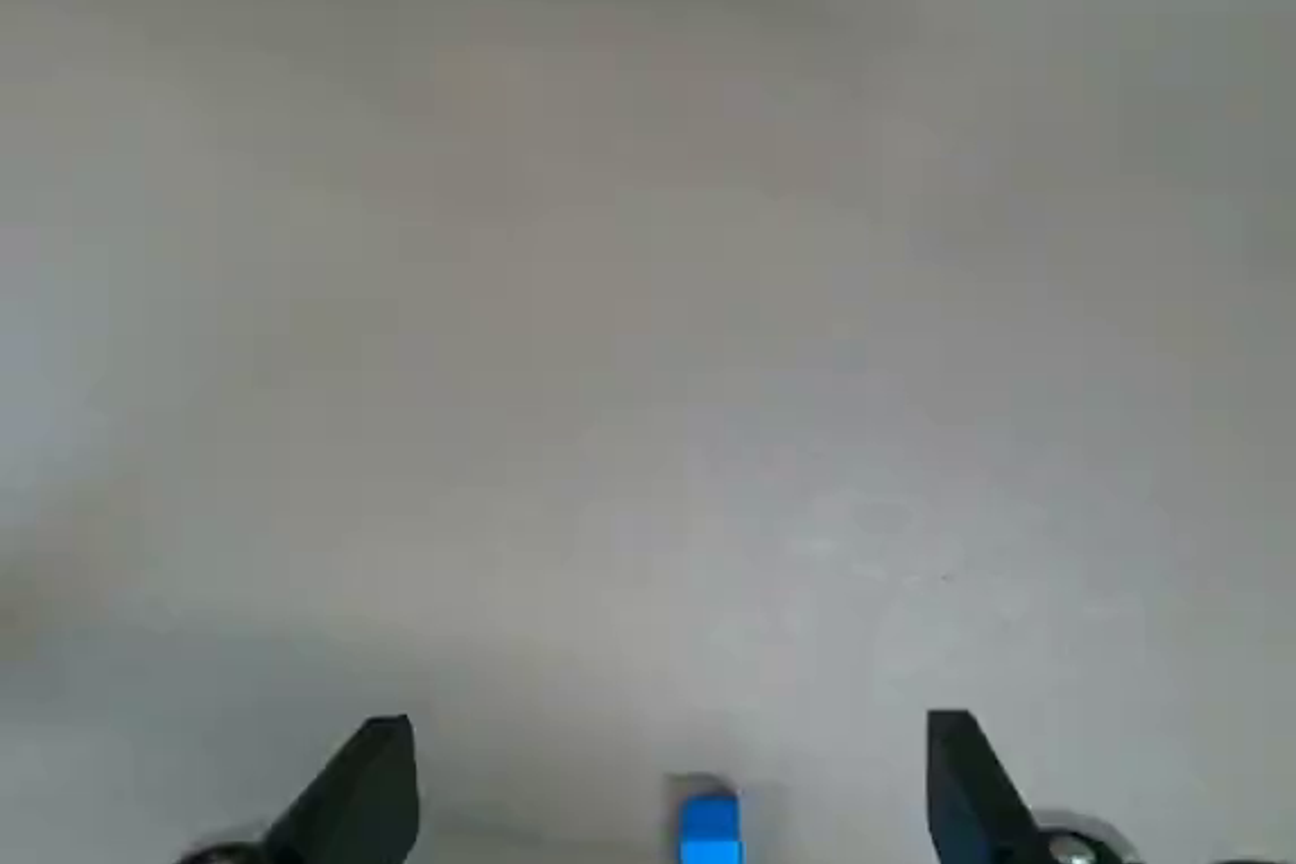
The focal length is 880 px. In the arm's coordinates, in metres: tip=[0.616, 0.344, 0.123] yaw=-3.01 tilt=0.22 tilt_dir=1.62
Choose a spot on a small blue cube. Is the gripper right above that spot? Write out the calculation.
Small blue cube: at (711, 842)
Spot straight below the gripper: (706, 462)
Gap right in the image ≈ 0.001 m
Gap up in the image ≈ -0.125 m
Image right, in the arm's axes = (cos(yaw), sin(yaw)) = (cos(-3.01), sin(-3.01)) = (-0.991, -0.131)
Image up, in the arm's axes = (-sin(yaw), cos(yaw)) = (0.131, -0.991)
Move = gap right × image right + gap up × image up = 0.001 × (-0.991, -0.131) + (-0.125) × (0.131, -0.991) = (-0.017, 0.124) m
Target = tip + move = (0.616, 0.344) + (-0.017, 0.124) = (0.599, 0.468) m
Length of the move = √((-0.017)² + 0.124²) = 0.125 m
Lined up (within 0.02 m)? 0.125 ≥ 0.02, so no
